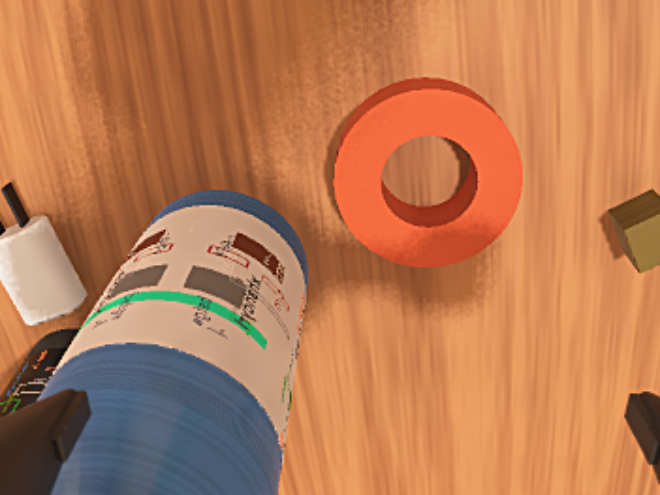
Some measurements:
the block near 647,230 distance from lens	9 inches
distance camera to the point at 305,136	9 inches
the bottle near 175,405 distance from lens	6 inches
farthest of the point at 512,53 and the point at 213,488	The point at 512,53
